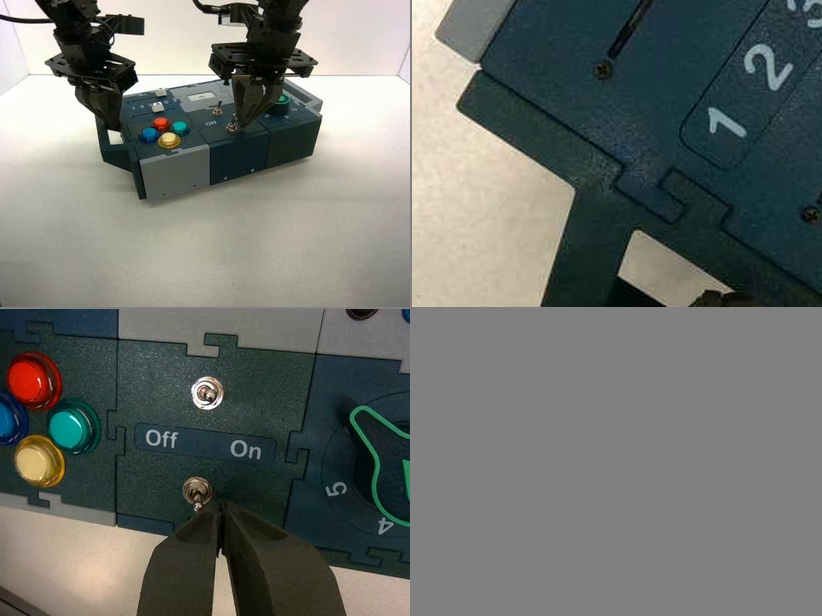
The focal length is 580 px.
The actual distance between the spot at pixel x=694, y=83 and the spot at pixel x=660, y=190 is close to 0.023 meters.
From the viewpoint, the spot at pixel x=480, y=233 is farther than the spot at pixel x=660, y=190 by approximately 0.042 meters.
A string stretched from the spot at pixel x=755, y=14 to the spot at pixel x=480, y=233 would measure 0.093 meters.
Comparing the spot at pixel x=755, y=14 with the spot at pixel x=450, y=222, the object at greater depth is the spot at pixel x=450, y=222.
